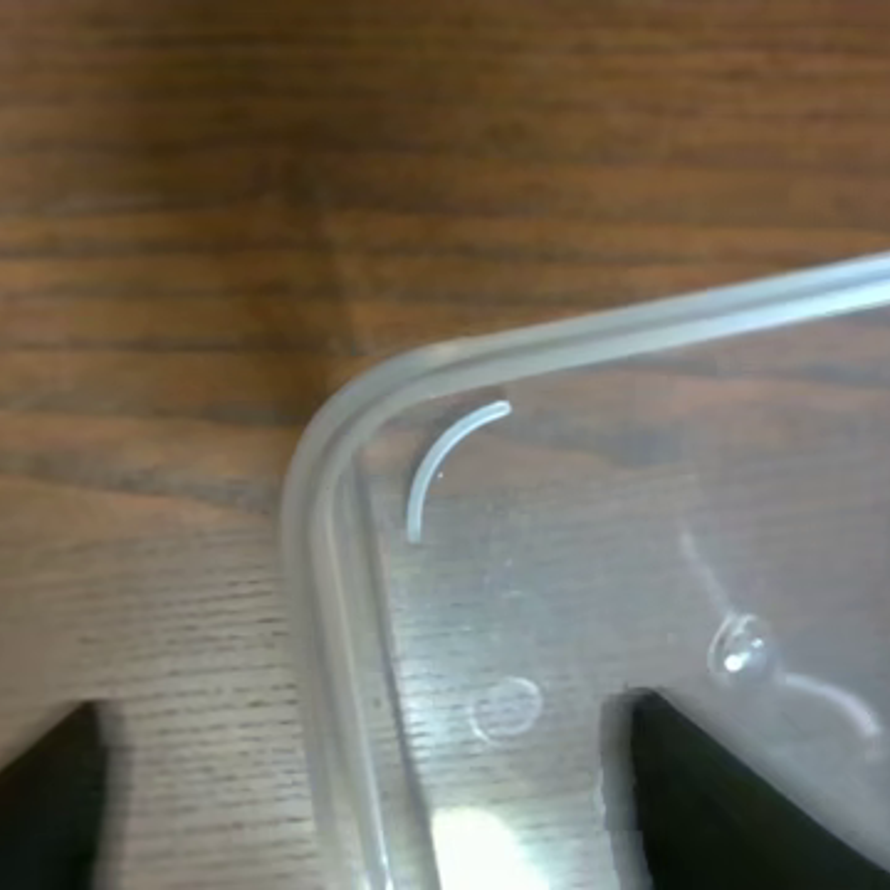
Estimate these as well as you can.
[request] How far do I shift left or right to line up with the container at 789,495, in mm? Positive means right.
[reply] +97
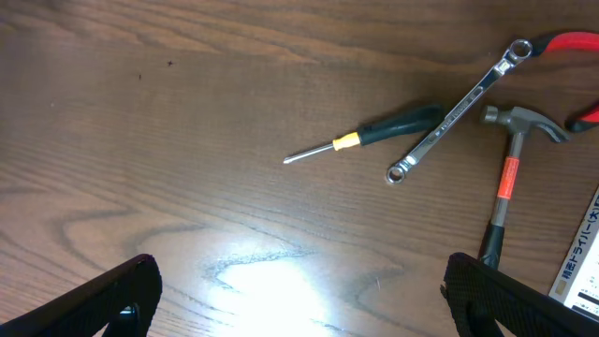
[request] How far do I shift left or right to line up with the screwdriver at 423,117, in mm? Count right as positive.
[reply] +109
